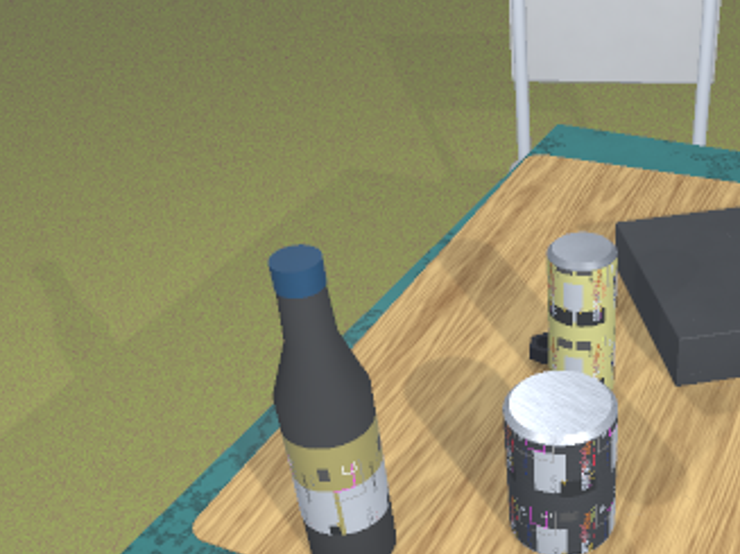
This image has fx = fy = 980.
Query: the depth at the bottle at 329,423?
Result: Maybe 58 cm.
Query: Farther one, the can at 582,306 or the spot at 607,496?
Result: The farther one is the can at 582,306.
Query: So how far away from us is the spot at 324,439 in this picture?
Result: About 59 cm from the camera.
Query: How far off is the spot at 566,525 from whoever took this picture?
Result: I'd say 62 cm.
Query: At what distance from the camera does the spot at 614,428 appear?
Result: 60 cm, roughly.
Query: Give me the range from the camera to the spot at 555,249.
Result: Looks like 72 cm.
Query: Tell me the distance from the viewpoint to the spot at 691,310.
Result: The depth is 78 cm.
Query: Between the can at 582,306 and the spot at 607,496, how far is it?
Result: approx 16 cm
